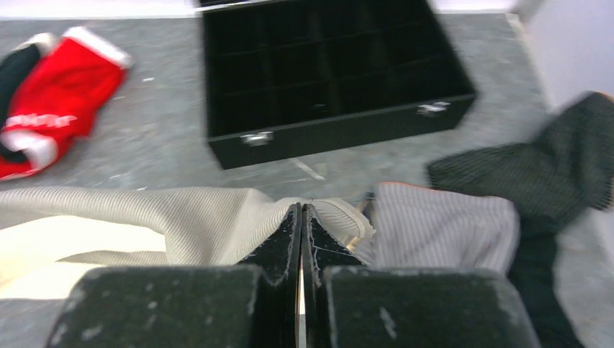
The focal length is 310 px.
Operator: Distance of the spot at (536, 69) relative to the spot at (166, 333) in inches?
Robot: around 25.3 inches
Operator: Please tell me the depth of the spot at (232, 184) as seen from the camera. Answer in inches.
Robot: around 17.0 inches
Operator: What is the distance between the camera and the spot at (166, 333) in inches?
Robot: around 1.2 inches
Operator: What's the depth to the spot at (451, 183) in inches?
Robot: around 16.1 inches
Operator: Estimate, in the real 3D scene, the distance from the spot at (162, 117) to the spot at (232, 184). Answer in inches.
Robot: around 6.6 inches
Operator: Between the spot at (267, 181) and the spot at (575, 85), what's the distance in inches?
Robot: around 19.0 inches
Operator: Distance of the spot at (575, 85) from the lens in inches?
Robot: around 18.4 inches
